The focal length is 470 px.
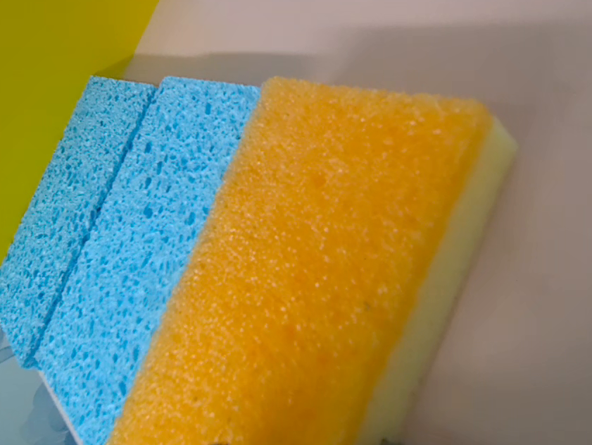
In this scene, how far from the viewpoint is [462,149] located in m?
0.092

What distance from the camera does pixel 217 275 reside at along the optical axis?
125mm

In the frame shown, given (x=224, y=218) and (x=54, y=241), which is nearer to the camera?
(x=224, y=218)

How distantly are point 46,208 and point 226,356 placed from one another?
162mm

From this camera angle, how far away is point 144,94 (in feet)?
0.667

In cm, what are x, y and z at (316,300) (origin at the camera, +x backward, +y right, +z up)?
(-10.3, 0.4, -1.6)

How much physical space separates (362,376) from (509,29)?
0.086 metres

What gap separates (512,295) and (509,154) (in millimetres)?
28

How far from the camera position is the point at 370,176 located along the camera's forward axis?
10.3cm

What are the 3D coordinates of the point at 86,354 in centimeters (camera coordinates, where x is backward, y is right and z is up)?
(-16.9, -7.3, -4.3)

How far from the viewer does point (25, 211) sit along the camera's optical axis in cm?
24.8

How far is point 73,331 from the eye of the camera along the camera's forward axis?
179 mm

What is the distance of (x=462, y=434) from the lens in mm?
94

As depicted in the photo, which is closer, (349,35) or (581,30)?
(581,30)

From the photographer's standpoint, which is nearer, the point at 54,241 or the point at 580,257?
the point at 580,257

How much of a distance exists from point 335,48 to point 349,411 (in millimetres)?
109

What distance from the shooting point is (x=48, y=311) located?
0.642ft
